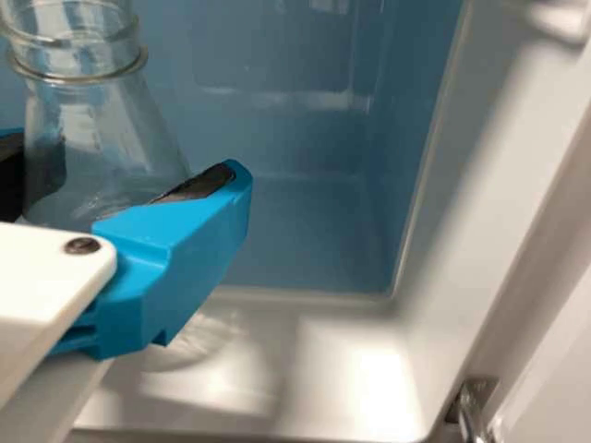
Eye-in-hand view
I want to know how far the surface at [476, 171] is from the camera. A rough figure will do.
5 in.
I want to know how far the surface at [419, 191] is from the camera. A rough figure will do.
7 in.
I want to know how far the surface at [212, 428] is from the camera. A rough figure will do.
7 in.
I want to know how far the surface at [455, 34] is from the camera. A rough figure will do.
6 in.
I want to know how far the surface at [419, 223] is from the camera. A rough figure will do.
8 in.
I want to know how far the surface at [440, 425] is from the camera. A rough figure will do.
7 in.
